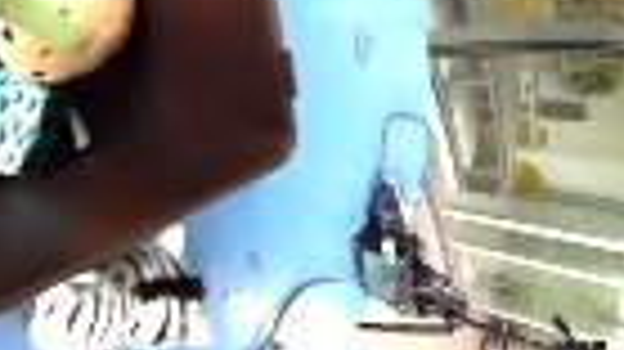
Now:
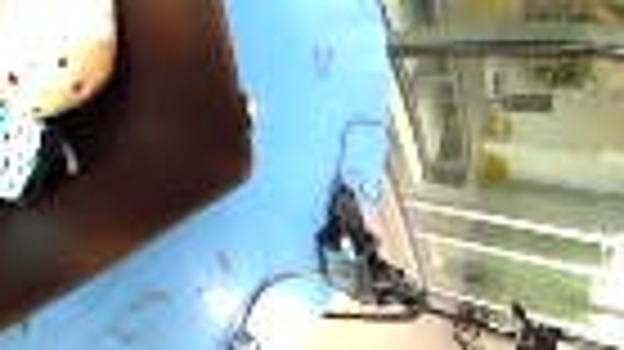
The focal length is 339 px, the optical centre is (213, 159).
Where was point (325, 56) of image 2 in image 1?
[364, 41]
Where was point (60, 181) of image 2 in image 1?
[67, 156]
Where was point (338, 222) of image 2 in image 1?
[379, 222]
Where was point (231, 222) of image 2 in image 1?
[263, 219]
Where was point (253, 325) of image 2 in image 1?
[284, 333]
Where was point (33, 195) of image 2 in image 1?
[35, 170]
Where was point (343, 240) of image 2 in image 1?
[384, 242]
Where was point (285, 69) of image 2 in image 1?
[322, 54]
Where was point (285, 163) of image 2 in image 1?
[322, 159]
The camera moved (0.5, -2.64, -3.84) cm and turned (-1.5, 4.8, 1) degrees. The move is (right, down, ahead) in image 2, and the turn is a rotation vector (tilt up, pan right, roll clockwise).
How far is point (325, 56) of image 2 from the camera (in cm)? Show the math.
In image 1: (364, 41)
Lens distortion: too large to triangulate
Depth by eye ≈ 56.9 cm
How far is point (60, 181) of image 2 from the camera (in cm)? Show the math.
In image 1: (67, 156)
Lens distortion: too large to triangulate
Depth by eye ≈ 30.5 cm
